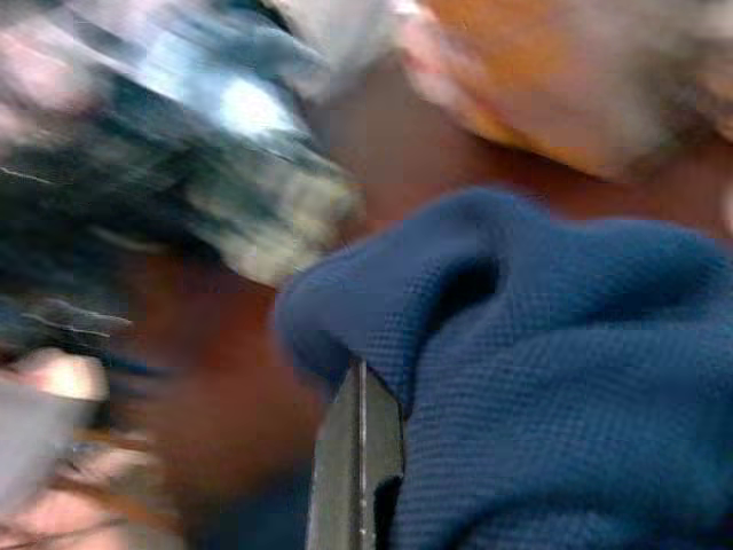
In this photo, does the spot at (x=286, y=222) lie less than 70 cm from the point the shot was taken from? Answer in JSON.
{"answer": true}
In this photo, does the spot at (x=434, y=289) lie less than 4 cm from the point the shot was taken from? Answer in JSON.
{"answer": false}
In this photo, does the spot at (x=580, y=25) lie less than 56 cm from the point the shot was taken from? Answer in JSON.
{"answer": true}
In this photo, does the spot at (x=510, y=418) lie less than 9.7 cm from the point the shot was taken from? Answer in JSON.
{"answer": true}
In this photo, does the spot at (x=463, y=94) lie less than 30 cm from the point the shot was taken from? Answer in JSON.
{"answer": false}
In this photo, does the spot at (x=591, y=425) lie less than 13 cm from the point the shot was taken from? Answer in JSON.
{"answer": true}
